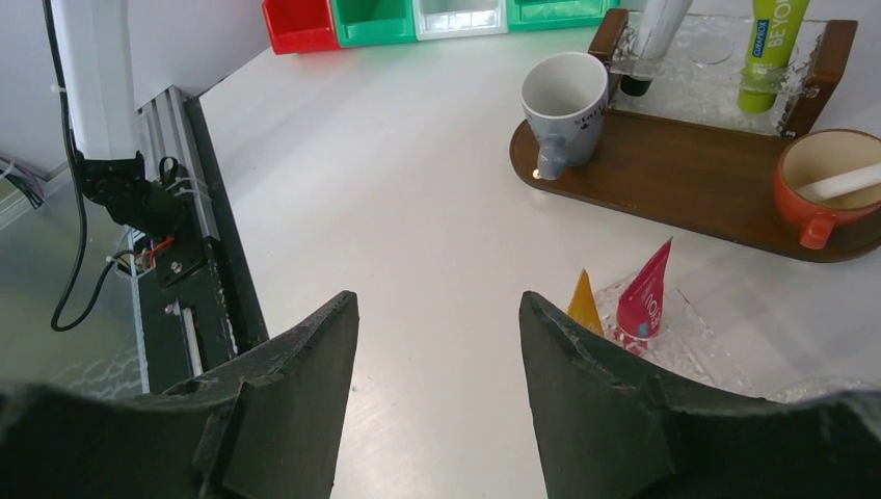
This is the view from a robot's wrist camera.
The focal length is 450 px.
left or right from the fingertips to the orange cup at pixel (830,153) = Right
TCP approach distance the orange cup at pixel (830,153) = 17 cm
